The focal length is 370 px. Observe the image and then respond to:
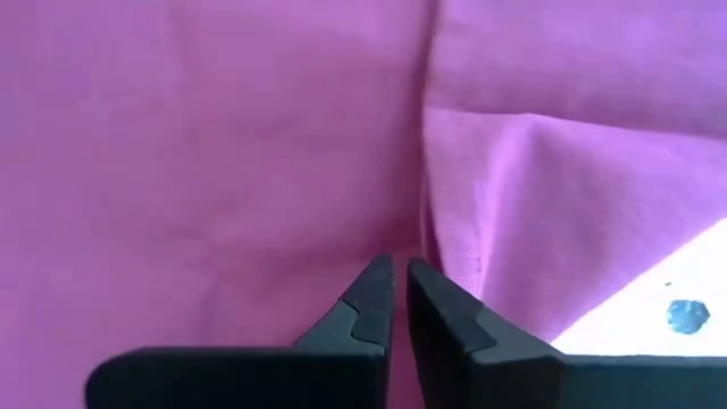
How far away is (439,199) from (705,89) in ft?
0.36

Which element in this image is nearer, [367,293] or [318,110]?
[367,293]

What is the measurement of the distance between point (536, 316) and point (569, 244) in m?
0.03

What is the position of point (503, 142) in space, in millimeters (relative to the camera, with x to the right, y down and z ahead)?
(51, -23, 135)

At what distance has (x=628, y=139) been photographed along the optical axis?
13.6 cm

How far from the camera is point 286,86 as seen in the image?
0.480ft

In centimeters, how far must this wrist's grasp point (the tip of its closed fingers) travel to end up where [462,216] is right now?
3.4

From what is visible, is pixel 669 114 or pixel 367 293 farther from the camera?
pixel 669 114

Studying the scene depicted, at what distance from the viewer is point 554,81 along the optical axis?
0.457 feet

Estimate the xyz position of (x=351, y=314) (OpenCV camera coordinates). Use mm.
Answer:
(-2, 20, 68)

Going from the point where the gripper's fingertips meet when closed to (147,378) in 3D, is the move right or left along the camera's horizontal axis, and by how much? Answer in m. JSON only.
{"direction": "left", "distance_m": 0.031}

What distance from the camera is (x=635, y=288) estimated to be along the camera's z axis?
129mm

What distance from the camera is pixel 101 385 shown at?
35 millimetres

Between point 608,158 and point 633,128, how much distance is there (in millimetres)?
21

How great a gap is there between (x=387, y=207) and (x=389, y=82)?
0.05 metres

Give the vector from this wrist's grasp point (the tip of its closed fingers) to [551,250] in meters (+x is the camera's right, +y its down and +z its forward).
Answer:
(0.058, -0.002, 0.024)

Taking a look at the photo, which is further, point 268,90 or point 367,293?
point 268,90

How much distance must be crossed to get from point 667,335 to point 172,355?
0.529 ft

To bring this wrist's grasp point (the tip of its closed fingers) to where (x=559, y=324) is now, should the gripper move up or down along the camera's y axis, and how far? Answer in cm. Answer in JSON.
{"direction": "down", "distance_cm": 2.3}

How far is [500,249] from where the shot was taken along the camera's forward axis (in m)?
0.13

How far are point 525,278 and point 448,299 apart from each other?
0.07 metres

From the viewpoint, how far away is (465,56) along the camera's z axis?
139mm

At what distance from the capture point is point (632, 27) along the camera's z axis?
14.1 cm

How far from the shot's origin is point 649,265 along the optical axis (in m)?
0.13

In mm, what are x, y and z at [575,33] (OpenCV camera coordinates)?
(82, -66, 140)
